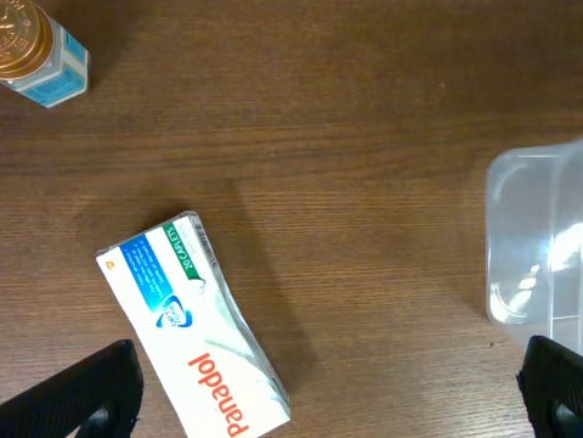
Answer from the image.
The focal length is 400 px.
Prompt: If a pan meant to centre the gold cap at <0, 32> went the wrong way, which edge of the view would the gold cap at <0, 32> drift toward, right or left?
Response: left

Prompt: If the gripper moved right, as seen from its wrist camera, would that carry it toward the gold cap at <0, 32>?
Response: no

